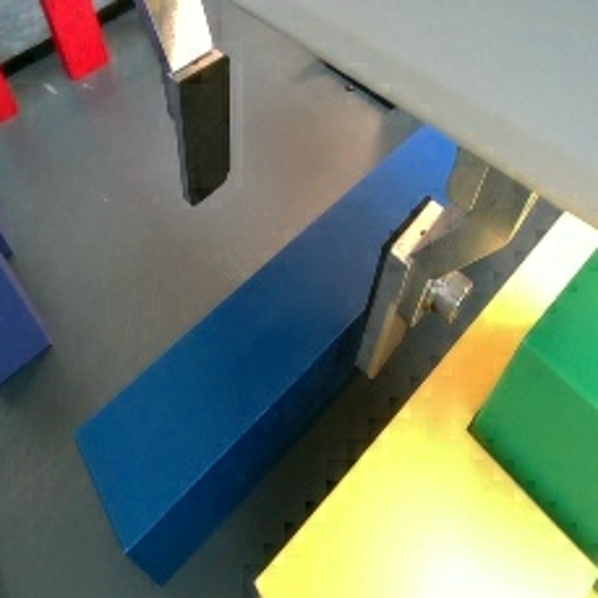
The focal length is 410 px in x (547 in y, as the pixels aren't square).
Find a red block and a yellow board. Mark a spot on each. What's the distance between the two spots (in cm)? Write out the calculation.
Red block: pixel (74, 24), depth ~ 28.7 cm
Yellow board: pixel (426, 554), depth ~ 9.2 cm
Gap across the image ~ 26.3 cm
Depth gap = 28.7 - 9.2 = 19.5 cm
Total distance = sqrt(gap across the image**2 + depth gap**2) = sqrt(26.3**2 + 19.5**2) = 32.7 cm
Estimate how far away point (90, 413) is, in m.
0.18
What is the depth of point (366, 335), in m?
0.13
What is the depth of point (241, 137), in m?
0.26
